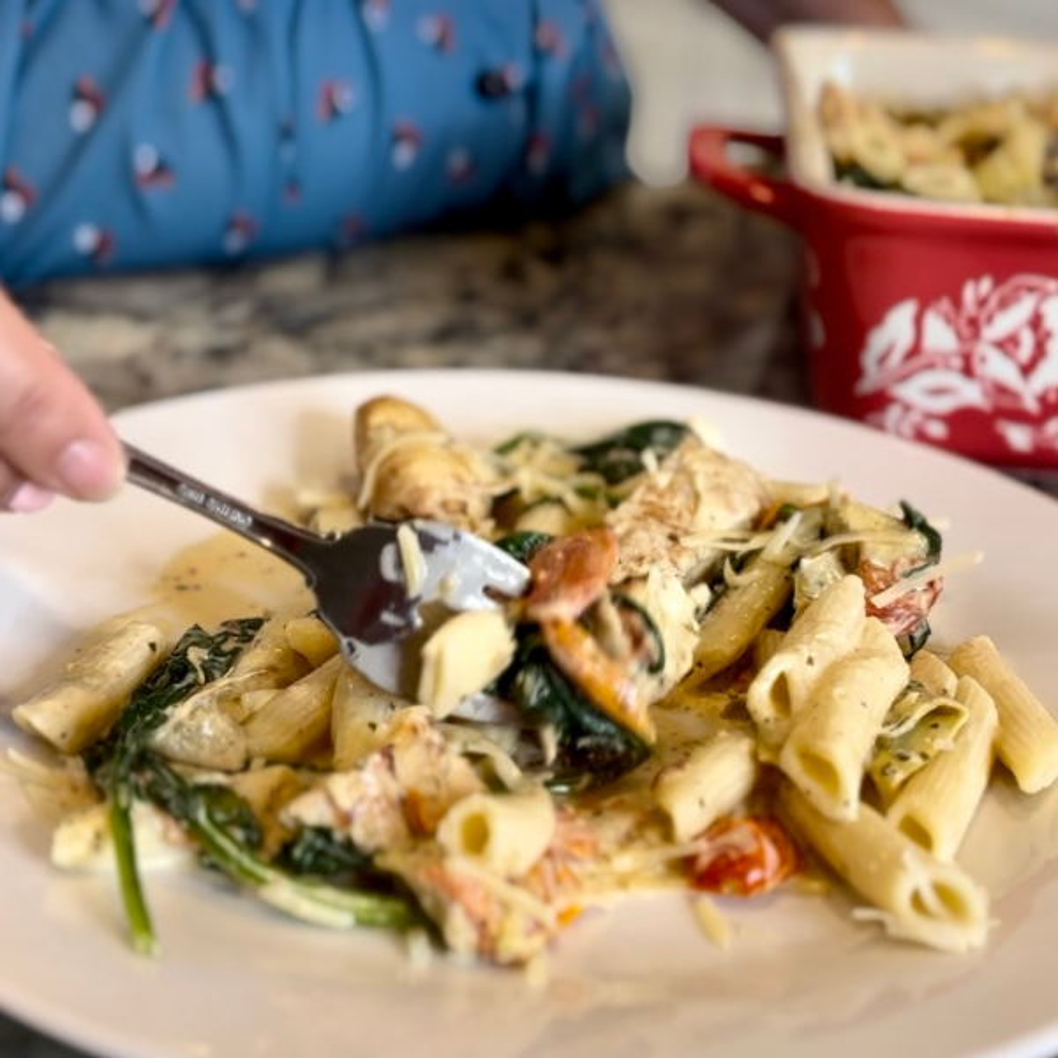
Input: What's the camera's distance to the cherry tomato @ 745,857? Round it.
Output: 0.41 metres
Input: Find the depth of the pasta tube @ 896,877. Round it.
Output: 0.40 metres
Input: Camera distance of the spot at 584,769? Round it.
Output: 0.43 metres
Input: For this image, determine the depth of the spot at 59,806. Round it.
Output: 0.41 metres
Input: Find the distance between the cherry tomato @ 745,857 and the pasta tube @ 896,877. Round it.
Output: 0.03 metres
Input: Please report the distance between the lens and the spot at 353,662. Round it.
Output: 0.44 metres
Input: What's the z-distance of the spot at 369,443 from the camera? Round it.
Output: 0.54 metres
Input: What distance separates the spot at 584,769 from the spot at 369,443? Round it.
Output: 0.14 metres
